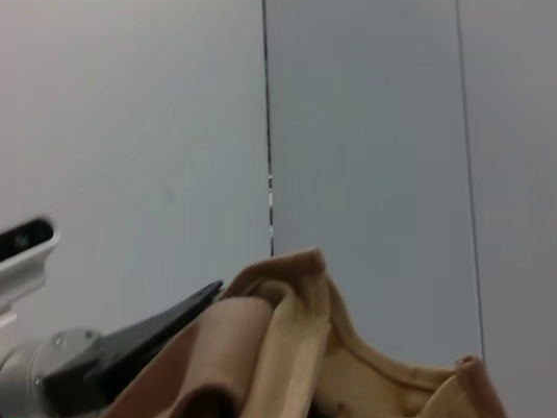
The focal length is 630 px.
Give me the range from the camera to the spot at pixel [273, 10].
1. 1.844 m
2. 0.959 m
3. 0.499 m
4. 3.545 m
2
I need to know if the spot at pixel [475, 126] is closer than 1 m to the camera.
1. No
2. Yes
2
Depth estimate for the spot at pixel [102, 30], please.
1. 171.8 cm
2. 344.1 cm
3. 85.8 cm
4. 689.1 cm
3
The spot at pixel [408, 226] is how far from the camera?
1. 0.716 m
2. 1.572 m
1
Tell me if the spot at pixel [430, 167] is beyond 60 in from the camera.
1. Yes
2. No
2
